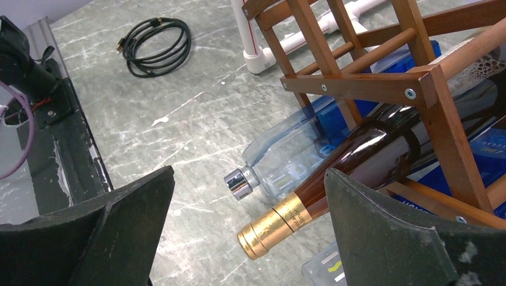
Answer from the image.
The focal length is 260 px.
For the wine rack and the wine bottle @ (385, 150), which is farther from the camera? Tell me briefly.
The wine bottle.
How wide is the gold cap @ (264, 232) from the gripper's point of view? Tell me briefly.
Somewhere near 26 millimeters.
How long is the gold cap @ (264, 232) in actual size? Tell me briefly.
I make the gold cap @ (264, 232) about 60 millimeters.
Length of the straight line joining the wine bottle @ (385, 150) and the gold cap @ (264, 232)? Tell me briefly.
121 millimeters or so.
